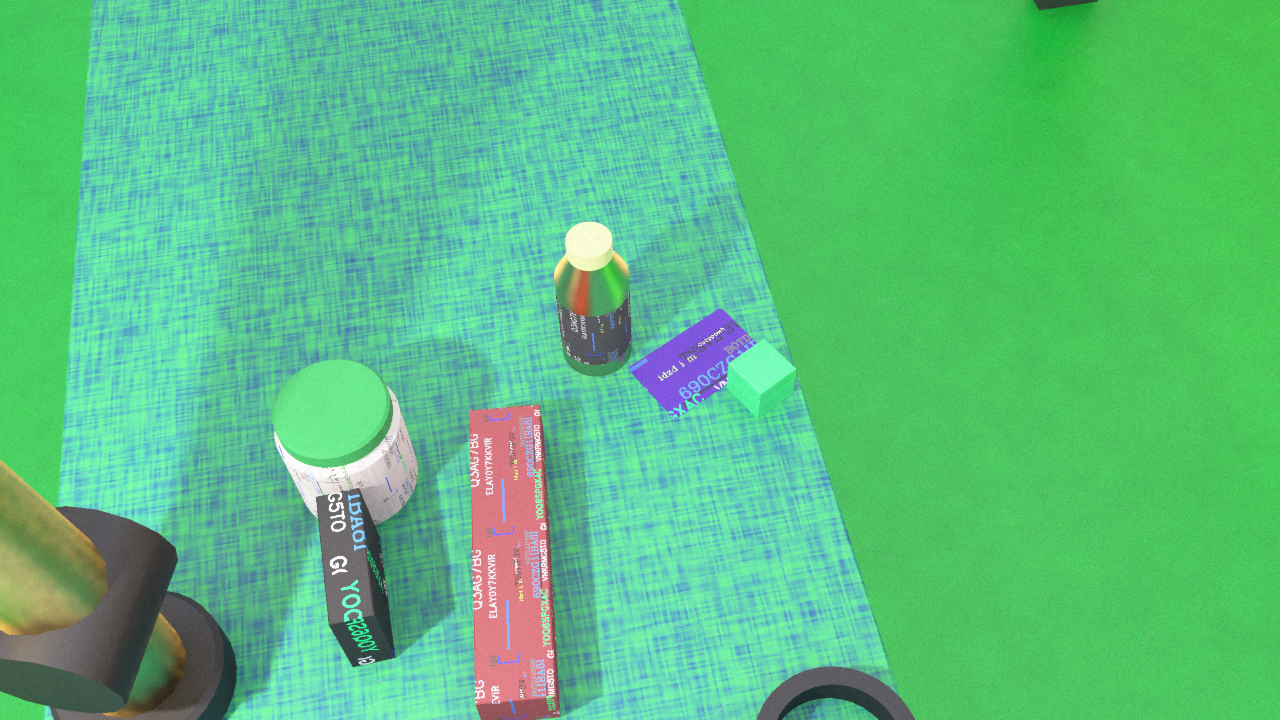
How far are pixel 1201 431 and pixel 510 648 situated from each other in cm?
120.3

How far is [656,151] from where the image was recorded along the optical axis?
3.340ft

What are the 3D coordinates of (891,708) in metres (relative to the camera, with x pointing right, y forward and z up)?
(0.146, 0.739, -0.202)

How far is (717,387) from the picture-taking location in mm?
891

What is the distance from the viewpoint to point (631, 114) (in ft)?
3.416

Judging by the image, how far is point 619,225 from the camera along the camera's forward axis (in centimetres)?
97.6

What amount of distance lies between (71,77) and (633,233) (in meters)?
1.445

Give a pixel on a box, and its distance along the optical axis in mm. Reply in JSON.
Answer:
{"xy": [512, 567], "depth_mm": 777}

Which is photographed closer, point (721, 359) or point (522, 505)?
point (522, 505)

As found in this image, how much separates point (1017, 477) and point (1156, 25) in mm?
905

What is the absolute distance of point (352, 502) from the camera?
76.8 centimetres

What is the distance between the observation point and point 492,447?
0.825 meters

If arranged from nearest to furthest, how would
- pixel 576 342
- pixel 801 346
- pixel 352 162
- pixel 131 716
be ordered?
1. pixel 131 716
2. pixel 576 342
3. pixel 352 162
4. pixel 801 346

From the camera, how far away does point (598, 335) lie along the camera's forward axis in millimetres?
857

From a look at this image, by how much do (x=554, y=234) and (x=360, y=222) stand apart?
15.1cm

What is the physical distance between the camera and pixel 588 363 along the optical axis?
886mm

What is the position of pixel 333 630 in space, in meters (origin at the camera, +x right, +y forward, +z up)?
(-0.177, 0.733, -0.156)

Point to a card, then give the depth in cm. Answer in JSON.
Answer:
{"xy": [692, 363], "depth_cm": 90.3}
